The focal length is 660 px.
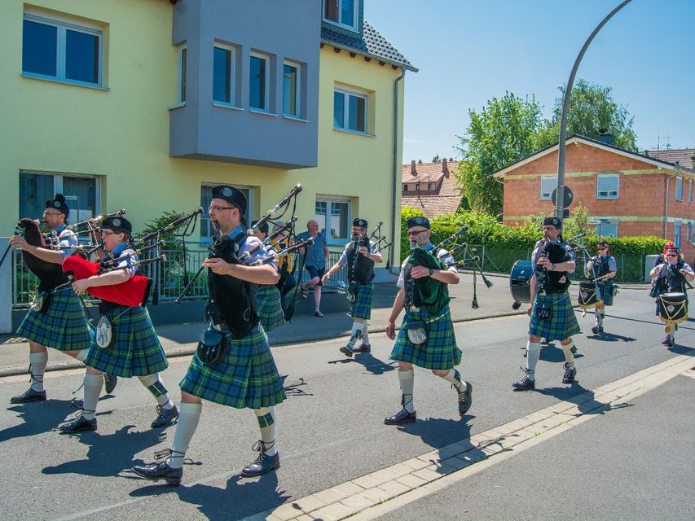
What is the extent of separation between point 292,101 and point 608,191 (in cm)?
2516

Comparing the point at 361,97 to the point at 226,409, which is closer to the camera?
the point at 226,409

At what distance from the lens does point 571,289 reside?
891 inches

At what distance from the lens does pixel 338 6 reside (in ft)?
60.2

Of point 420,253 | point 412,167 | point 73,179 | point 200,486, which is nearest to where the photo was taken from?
point 200,486

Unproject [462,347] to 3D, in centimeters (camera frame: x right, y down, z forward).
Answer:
(180, 136, 1026)

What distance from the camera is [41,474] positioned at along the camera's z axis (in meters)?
4.45

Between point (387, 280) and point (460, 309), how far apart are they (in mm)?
4458

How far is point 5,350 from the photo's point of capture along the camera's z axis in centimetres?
841

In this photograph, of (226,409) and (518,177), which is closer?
(226,409)

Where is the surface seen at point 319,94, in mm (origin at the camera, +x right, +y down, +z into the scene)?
(-724, -4360, 17177)

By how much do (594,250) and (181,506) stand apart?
88.6 ft

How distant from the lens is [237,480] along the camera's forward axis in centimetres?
447

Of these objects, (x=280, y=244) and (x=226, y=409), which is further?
(x=280, y=244)

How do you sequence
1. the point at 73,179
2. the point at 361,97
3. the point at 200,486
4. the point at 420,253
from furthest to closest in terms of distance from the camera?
the point at 361,97 > the point at 73,179 > the point at 420,253 > the point at 200,486

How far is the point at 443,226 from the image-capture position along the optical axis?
108 feet

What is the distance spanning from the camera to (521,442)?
5.56 meters

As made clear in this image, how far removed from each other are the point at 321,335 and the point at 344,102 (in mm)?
9549

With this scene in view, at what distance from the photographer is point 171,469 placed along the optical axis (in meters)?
4.26

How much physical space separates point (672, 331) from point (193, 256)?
854 centimetres

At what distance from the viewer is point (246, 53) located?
46.5ft

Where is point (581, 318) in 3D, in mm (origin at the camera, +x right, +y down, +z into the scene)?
(5265, 1311, 14738)

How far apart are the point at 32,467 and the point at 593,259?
35.8 ft
